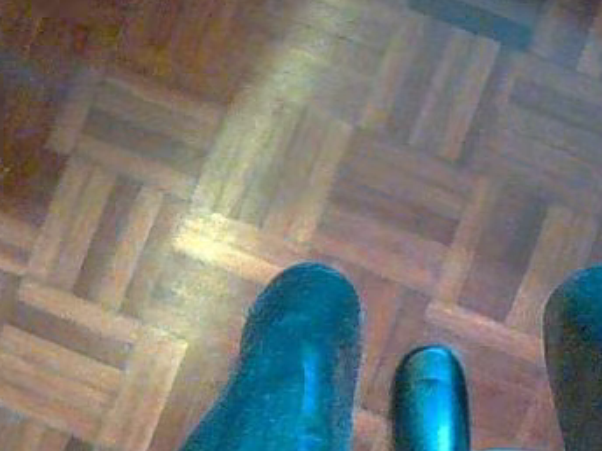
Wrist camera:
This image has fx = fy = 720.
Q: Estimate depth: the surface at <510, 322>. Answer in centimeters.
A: 64 centimeters.
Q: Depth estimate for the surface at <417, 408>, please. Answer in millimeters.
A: 597 millimeters.
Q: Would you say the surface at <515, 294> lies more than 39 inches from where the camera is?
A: No.
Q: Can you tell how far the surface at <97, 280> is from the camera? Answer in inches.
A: 28 inches.
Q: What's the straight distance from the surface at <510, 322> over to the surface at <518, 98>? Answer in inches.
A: 8 inches.
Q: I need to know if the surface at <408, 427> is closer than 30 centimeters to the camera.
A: No.
